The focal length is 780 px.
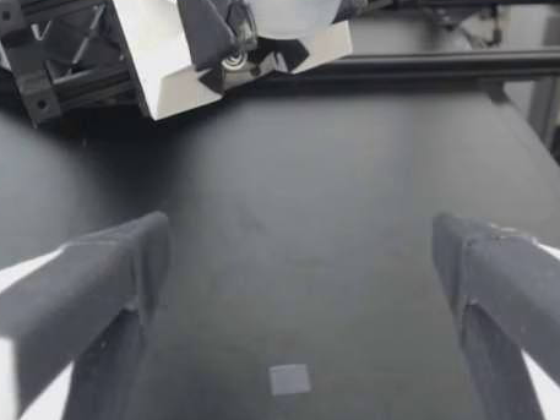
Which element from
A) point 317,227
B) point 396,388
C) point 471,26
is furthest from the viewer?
point 471,26

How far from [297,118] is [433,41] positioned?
182 millimetres

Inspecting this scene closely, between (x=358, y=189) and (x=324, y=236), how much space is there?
55mm

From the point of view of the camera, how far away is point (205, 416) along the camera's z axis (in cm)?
36.1

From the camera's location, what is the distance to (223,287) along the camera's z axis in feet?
1.416

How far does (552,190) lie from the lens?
50.1 centimetres

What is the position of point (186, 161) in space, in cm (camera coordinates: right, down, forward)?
(-6.3, -3.3, 53.5)

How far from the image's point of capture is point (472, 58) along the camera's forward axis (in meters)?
0.623

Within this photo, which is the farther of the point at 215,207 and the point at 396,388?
the point at 215,207

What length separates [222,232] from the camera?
0.471 meters

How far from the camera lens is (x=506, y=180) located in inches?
20.13

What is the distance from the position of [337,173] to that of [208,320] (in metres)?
0.156

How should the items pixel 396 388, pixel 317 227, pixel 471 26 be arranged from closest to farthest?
1. pixel 396 388
2. pixel 317 227
3. pixel 471 26

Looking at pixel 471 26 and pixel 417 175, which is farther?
pixel 471 26

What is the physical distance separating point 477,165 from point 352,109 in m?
0.112

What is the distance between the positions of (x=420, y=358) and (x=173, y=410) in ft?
0.400

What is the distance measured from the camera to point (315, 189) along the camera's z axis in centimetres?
50.6

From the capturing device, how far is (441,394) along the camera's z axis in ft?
1.204

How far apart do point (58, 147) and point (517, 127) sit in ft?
1.078

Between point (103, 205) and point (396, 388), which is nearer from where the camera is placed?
point (396, 388)

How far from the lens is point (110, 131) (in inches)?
22.35

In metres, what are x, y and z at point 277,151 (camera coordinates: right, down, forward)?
(-0.002, -0.041, 0.544)

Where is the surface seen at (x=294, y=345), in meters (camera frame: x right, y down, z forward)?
(0.007, 0.068, 0.395)
